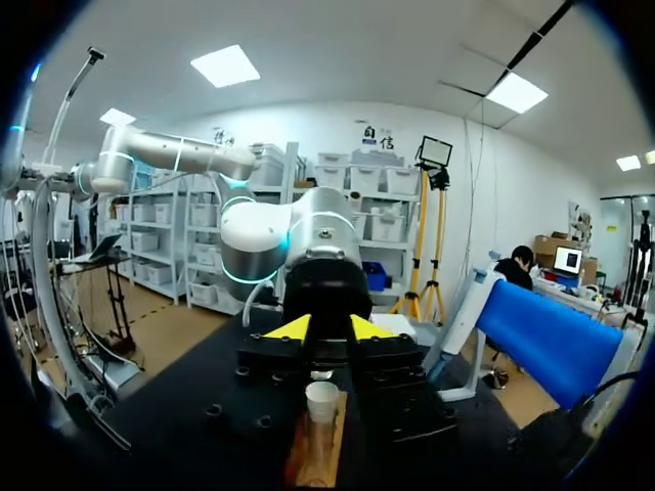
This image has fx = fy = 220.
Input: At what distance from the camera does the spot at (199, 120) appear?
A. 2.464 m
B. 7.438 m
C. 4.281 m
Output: A
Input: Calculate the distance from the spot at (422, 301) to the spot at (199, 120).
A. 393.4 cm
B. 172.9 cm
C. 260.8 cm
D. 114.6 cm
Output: A
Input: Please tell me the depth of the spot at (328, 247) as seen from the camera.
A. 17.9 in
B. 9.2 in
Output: B
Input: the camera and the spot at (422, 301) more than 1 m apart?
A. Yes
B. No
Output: A
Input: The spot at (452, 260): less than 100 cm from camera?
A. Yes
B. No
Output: B
